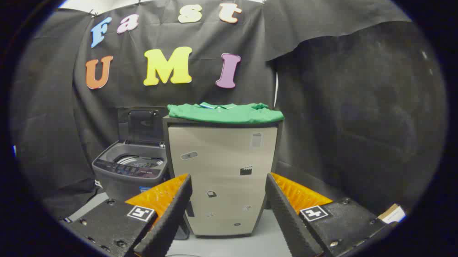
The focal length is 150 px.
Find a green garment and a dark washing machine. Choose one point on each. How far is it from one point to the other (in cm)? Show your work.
Green garment: pixel (252, 113), depth ~ 50.3 cm
Dark washing machine: pixel (129, 166), depth ~ 48.8 cm
Difference in the image plane ~ 56.5 cm
Depth difference = 50.3 - 48.8 = 1.5 cm
Distance = sqrt(difference in the image plane**2 + depth difference**2) = sqrt(56.5**2 + 1.5**2) = 56.5 cm
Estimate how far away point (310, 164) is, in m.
0.677
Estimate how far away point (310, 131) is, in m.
0.692
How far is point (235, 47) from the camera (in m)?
1.004
